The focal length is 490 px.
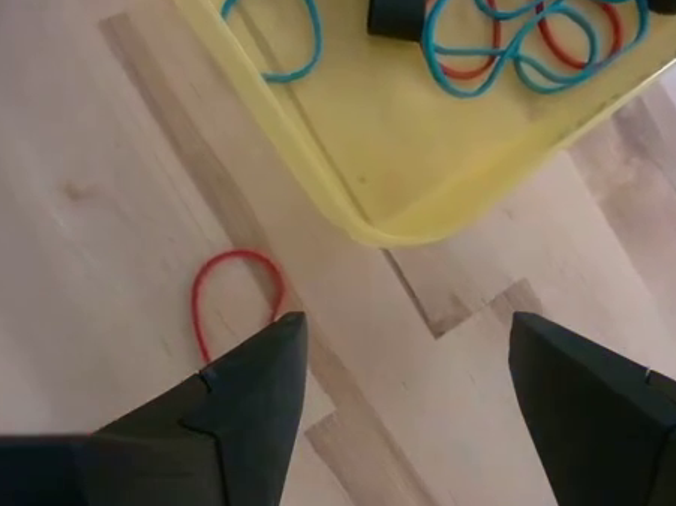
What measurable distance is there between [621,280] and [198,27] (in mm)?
186

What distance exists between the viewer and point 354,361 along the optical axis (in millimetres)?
174

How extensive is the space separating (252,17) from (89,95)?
0.062 meters

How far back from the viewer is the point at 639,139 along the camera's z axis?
7.75 inches

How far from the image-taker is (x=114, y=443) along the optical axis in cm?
4.0

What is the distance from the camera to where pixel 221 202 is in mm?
172

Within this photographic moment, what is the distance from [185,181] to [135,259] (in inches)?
1.21

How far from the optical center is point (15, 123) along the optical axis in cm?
16.5

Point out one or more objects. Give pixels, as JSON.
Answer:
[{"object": "red band", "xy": [239, 300]}]

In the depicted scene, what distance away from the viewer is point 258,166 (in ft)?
0.572

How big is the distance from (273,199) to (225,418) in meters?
0.119

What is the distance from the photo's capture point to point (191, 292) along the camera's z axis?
168 mm

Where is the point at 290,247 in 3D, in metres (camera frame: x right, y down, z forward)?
(-0.016, -0.002, 0.174)

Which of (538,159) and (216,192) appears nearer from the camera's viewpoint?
(538,159)

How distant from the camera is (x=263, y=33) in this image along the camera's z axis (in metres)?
0.177

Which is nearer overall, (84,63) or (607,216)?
(84,63)

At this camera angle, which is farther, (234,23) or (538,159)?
(234,23)

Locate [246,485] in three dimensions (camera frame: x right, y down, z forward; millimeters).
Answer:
(-13, 33, 69)
